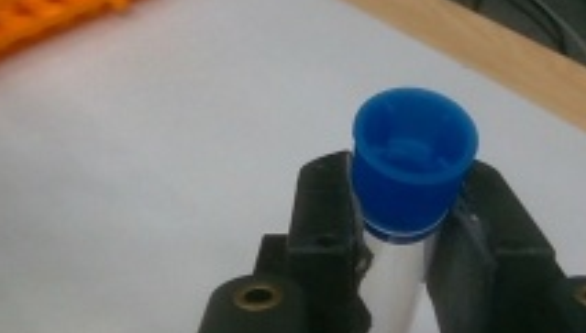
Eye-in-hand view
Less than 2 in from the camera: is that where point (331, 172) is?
no
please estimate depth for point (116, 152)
13.3 in
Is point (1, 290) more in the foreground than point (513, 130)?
yes
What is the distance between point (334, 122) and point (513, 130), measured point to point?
4.3 in
